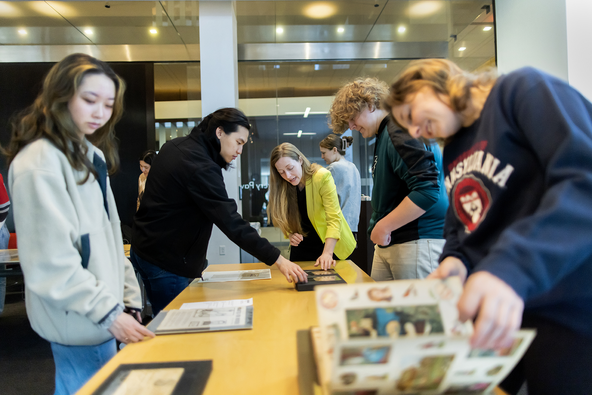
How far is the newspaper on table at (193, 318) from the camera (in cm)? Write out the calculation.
Opposite edges: (149, 323), (252, 316)
True size ≈ 34.0 cm
Apparent size = sqrt((252 - 149)^2 + (323 - 316)^2) = 103 px
Focal length ≈ 360 px
Depth = focal length * true size / apparent size = 360 * 34.0 / 103 = 118.8 cm
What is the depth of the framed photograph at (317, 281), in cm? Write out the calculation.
Opposite edges: (295, 285), (345, 281)
True size ≈ 22.4 cm
Apparent size = sqrt((345 - 295)^2 + (285 - 281)^2) = 50 px
Depth = focal length * true size / apparent size = 360 * 22.4 / 50 = 161.3 cm
